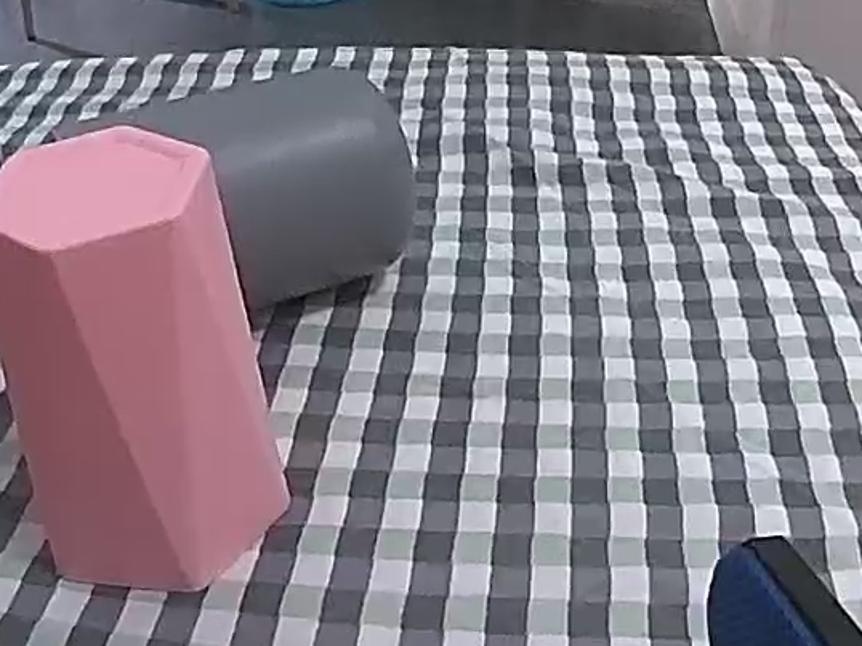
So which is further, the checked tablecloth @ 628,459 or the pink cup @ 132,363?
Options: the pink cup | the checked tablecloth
the checked tablecloth
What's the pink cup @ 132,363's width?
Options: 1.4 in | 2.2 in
2.2 in
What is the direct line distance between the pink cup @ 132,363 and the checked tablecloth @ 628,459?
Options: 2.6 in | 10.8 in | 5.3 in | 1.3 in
5.3 in
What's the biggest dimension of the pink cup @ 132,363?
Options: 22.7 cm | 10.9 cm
10.9 cm
